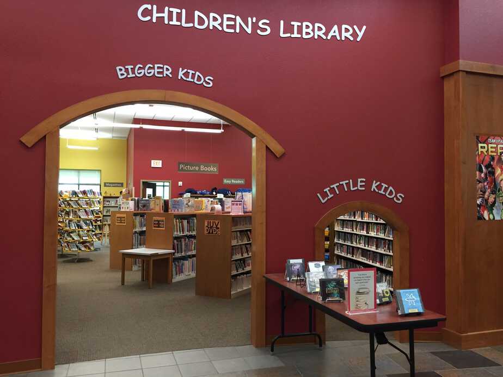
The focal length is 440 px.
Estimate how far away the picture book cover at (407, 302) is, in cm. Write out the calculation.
Edge pixels: (395, 302), (422, 302)
Real span ~ 21.6 cm
Span in the image = 422 - 395 = 27 px
Distance = focal length * real span / span in the image = 440 * 21.6 / 27 = 352.0 cm
